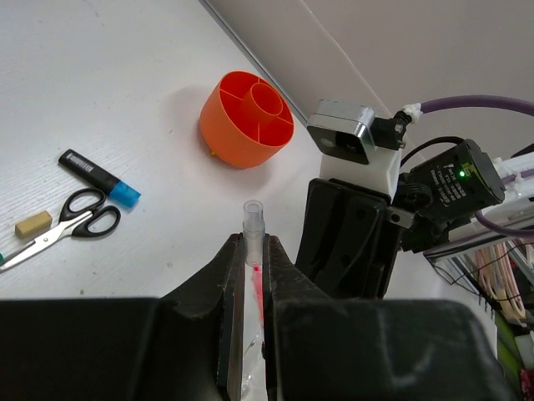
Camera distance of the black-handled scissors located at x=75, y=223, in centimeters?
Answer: About 38.8 centimeters from the camera.
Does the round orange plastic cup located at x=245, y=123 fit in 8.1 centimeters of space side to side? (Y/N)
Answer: N.
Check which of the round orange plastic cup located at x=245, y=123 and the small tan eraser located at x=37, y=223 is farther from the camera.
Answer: The round orange plastic cup is the farther one.
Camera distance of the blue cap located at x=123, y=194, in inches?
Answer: Close to 16.8 inches.
